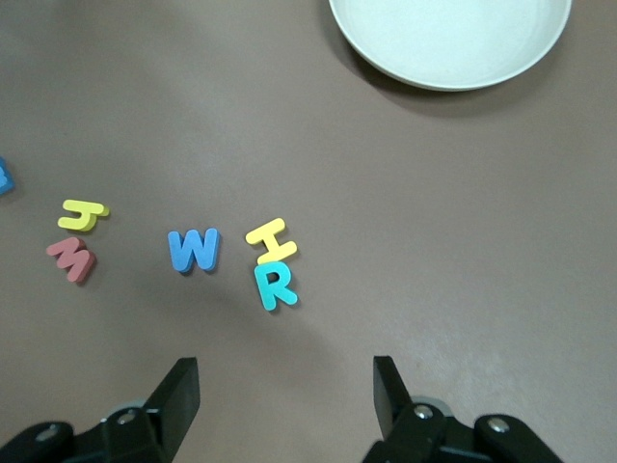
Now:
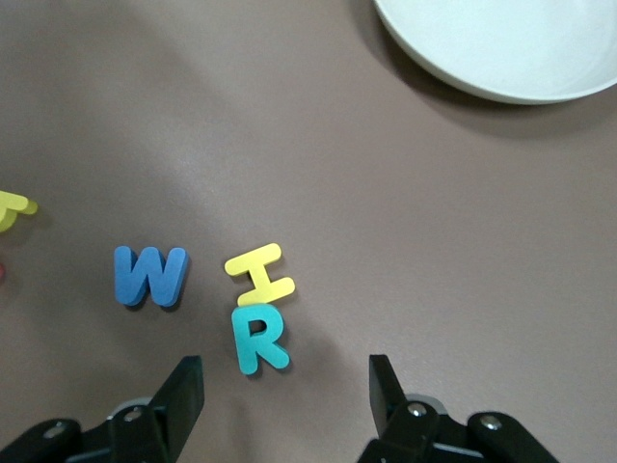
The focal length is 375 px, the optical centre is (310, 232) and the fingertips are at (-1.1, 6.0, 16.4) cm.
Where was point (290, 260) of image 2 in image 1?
[292, 229]
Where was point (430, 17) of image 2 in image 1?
[384, 26]
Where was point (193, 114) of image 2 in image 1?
[209, 128]
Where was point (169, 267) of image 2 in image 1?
[207, 242]
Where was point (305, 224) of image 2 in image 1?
[300, 201]
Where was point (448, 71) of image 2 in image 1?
[401, 70]
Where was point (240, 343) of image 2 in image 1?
[262, 290]
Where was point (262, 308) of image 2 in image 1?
[275, 264]
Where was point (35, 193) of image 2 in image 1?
[106, 200]
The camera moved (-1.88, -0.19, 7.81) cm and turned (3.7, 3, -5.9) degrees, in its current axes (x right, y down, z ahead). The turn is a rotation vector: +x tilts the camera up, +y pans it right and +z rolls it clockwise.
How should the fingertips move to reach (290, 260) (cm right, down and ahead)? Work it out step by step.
In image 1: (292, 229)
Lens distortion: small
Without the rotation = (292, 229) rotated by (-3.7, -3, 5.9) degrees = (271, 250)
Disparity in x = 271 − 290 = -19 px
Pixels from centre = 271 − 310 = -39 px
Depth = (focal length × move right − pixels from centre × move ahead) ÷ disparity = (375 × (-1.88) − (-39) × 7.81) ÷ (-19) = (-705 − (-304.59)) ÷ (-19) = -400.41 ÷ (-19) = 21.1 cm
Right of the camera = (x − centre x) × depth ÷ focal length = (290 − 310) × 21.1 ÷ 375 = -1.1 cm
Down from the camera = (y − centre y) × depth ÷ focal length = (260 − 232) × 21.1 ÷ 375 = 1.6 cm
From the fingertips = (right, down, depth) − fingertips = (-1.1, 1.6, 21.1) − (-1.1, 6.0, 16.4) = (0.0, -4.4, 4.7) cm
Between the fingers? no
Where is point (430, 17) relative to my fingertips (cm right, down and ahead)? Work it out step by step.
In image 1: (384, 26)
Lens distortion: small
Without the rotation = (384, 26) rotated by (-3.7, -3, 5.9) degrees = (380, 66)
Disparity in x = 380 − 430 = -50 px
Pixels from centre = 380 − 310 = 70 px
Depth = (focal length × move right − pixels from centre × move ahead) ÷ disparity = (375 × (-1.88) − 70 × 7.81) ÷ (-50) = (-705 − 546.7) ÷ (-50) = -1251.7 ÷ (-50) = 25.0 cm
Right of the camera ≈ 8.1 cm
Down from the camera ≈ -14.5 cm
From the fingertips = (right, down, depth) − fingertips = (8.1, -14.5, 25.0) − (-1.1, 6.0, 16.4) = (9.2, -20.5, 8.6) cm
Between the fingers? no
